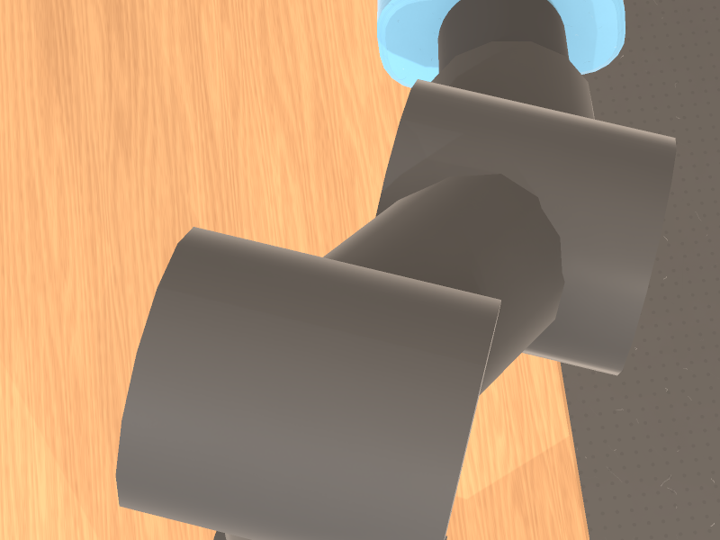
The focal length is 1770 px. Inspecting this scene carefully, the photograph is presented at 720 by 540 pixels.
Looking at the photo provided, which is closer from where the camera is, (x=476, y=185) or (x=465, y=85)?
(x=476, y=185)

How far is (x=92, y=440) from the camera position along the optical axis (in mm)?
913

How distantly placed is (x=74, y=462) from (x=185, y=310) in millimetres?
456

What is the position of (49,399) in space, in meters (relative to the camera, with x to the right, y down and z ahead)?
(-0.162, 0.067, 0.921)

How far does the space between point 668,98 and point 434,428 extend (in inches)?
64.16

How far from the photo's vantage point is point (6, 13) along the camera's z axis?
3.305ft

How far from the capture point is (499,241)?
54.5 centimetres

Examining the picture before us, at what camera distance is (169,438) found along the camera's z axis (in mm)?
470

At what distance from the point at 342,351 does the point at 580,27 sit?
278mm

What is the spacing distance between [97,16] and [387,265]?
538mm

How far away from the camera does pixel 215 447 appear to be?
468mm

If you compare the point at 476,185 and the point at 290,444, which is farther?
the point at 476,185

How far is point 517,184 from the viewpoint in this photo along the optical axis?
571mm

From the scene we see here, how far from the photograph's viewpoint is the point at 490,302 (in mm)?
494

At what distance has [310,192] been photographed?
0.967 meters

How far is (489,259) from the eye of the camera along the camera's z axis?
21.15 inches

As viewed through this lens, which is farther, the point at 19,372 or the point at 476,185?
the point at 19,372

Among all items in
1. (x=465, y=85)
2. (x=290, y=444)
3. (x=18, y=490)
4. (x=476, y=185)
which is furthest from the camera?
(x=18, y=490)

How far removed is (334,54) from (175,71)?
90mm

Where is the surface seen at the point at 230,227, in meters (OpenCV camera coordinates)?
(-0.070, -0.023, 0.959)

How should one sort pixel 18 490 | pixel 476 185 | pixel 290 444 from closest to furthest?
pixel 290 444
pixel 476 185
pixel 18 490

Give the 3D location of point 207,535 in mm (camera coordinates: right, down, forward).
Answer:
(-77, 134, 895)

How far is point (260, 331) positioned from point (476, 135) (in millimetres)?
139
